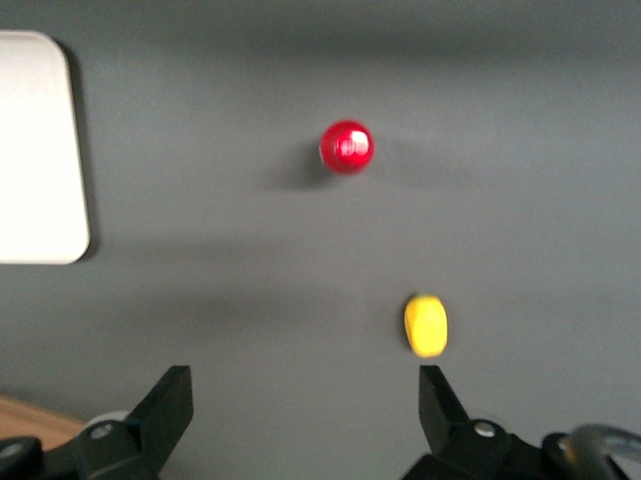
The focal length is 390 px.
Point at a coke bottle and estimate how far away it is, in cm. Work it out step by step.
Position in the image: (347, 147)
Endpoints: (347, 120), (347, 174)
Apparent size = 174 - 120 = 54 px
Actual size: about 4.4 cm
Depth = focal length * actual size / apparent size = 390 * 4.4 / 54 = 31.8 cm
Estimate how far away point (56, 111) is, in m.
0.45
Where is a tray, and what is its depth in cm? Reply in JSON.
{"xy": [35, 149], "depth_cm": 45.7}
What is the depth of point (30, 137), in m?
0.45
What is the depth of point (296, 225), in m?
0.49
